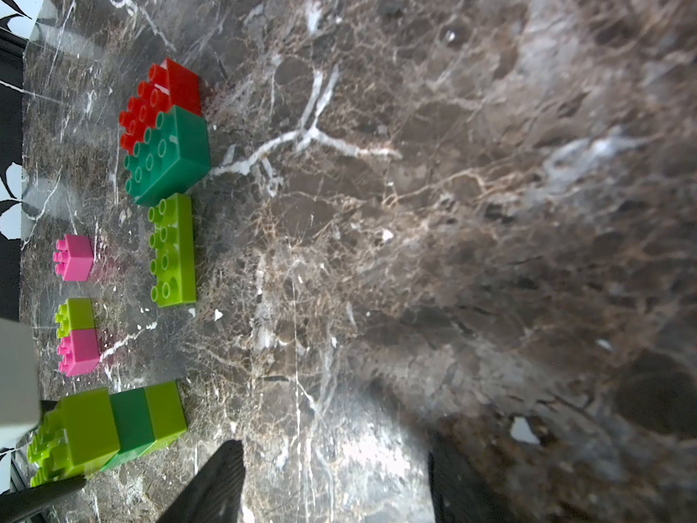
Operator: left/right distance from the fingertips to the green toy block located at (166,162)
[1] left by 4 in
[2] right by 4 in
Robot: [1] left by 4 in
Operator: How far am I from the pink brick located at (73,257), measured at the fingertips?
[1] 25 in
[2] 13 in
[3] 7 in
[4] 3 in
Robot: [2] 13 in
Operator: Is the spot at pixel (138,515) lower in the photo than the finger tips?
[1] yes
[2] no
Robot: [1] yes
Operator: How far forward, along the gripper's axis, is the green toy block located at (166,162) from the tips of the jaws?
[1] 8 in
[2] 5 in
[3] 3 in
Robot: [2] 5 in
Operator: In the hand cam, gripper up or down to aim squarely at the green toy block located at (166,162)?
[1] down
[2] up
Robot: [2] up
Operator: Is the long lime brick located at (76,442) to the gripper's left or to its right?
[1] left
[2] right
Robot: [1] left
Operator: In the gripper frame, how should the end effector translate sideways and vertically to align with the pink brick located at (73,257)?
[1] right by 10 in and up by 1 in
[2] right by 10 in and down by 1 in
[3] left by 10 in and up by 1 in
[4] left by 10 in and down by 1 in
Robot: [4] left by 10 in and down by 1 in
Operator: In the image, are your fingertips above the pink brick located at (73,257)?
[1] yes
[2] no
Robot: [2] no
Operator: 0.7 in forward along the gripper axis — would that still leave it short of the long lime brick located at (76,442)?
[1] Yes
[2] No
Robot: [1] Yes
